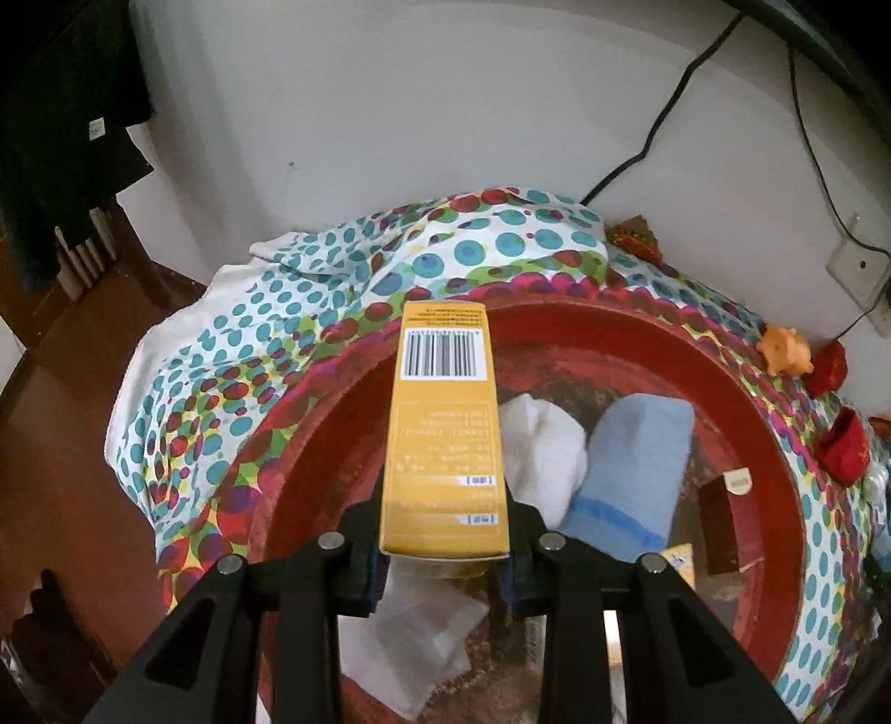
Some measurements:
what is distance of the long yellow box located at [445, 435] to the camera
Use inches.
3.6
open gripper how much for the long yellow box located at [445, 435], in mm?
30
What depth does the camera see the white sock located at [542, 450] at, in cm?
13.8
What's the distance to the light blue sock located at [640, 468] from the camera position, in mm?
137
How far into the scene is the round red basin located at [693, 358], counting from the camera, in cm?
18.9
